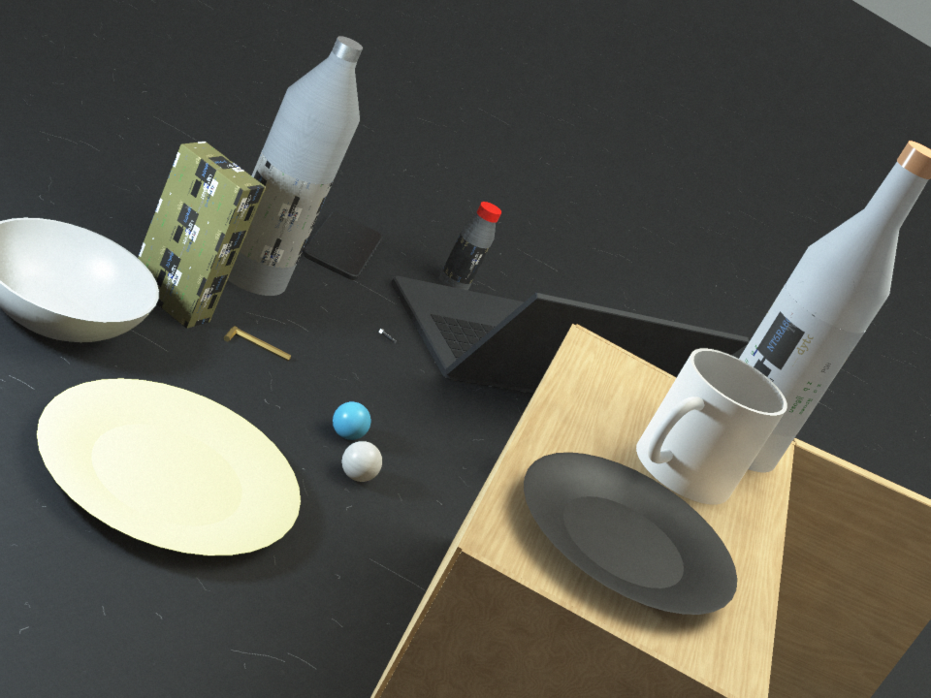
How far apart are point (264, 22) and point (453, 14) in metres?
0.668

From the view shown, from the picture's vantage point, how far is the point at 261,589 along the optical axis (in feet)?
4.214

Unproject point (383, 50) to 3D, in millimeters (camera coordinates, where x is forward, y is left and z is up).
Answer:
(2694, 150, 546)

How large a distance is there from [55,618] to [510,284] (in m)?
1.035

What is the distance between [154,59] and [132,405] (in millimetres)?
926

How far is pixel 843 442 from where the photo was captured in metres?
2.103

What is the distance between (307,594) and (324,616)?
2.7cm

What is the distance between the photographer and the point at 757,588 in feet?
3.610

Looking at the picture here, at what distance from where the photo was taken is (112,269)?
1.557 metres

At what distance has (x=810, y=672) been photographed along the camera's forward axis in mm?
1459

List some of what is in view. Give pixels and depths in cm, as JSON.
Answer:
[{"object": "hex key", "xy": [256, 342], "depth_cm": 162.3}, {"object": "bottle", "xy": [299, 169], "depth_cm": 164.7}]

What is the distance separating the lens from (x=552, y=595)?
97.6cm

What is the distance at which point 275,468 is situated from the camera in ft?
4.658

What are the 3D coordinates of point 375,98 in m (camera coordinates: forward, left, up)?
(2.463, 0.150, 0.420)

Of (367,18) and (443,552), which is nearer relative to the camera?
(443,552)

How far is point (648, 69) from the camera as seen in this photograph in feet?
11.270

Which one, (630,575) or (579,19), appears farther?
(579,19)
